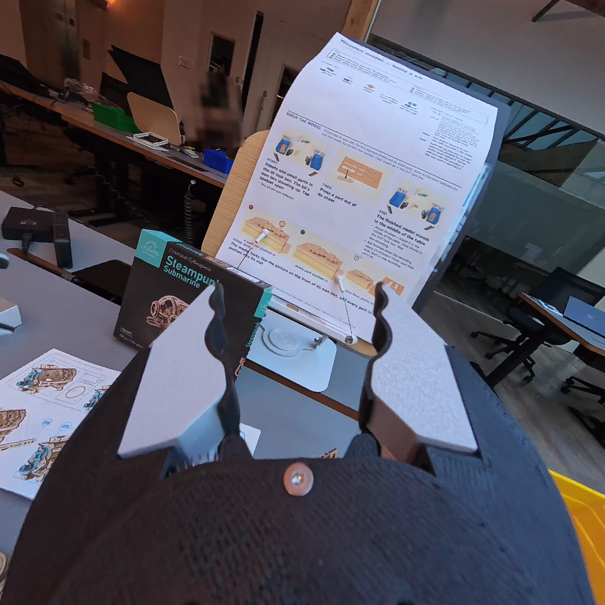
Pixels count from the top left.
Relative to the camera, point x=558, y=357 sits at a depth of 12 feet.
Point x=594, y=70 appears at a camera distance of 9 feet.
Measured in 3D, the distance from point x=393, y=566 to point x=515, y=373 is 11 feet.
